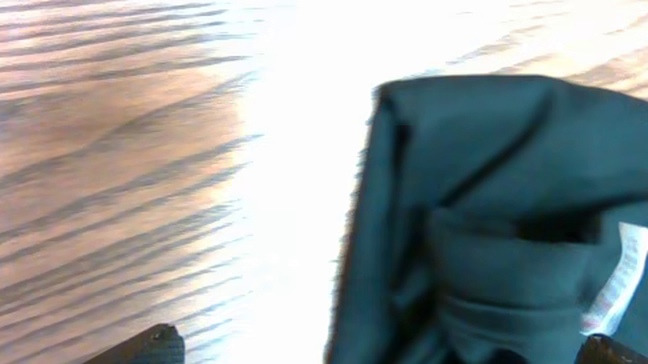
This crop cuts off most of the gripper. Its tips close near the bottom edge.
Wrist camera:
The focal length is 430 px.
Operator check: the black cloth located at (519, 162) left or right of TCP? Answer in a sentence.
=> Compared with the jaws, the black cloth is off to the right.
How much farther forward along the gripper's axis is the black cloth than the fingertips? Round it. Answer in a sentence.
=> Along where the gripper points, the separation between its tips and the black cloth is 4in.
